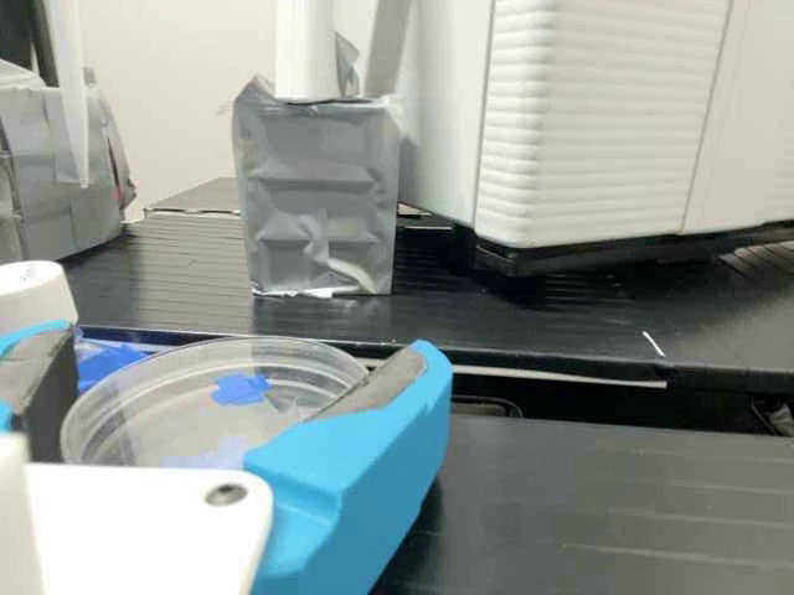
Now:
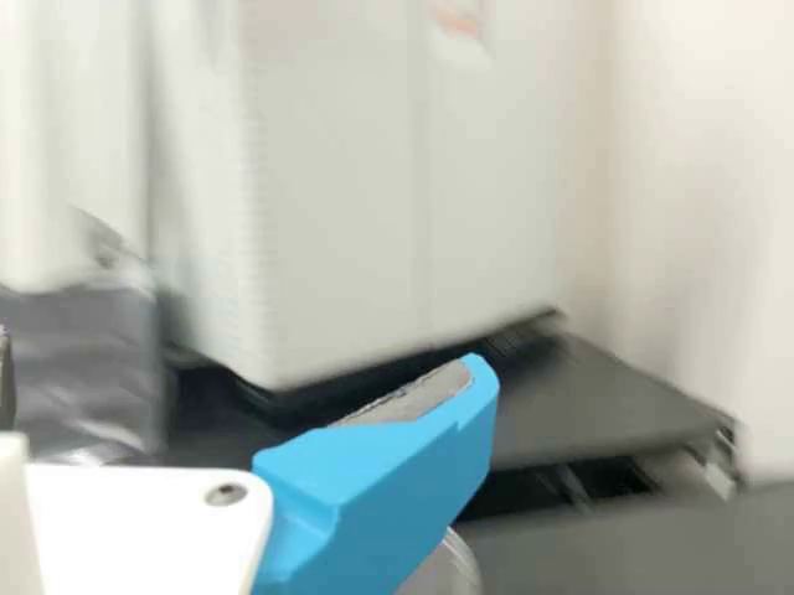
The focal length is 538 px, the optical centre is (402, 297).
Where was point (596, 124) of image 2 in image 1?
out of view
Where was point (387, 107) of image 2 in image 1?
out of view
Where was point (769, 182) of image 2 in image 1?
out of view
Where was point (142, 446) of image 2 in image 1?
[371, 284]
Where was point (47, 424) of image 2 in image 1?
[289, 247]
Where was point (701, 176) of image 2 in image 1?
out of view
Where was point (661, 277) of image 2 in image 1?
out of view
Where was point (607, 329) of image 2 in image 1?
out of view
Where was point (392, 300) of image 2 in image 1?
[658, 167]
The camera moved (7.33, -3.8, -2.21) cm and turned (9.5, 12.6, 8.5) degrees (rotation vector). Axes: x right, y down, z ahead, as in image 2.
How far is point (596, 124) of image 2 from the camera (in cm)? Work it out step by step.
Same point in image 1: out of view, so can't triangulate
Estimated depth ≈ 49.8 cm
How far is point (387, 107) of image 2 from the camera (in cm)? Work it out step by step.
Same point in image 1: out of view, so can't triangulate
Estimated depth ≈ 34.5 cm
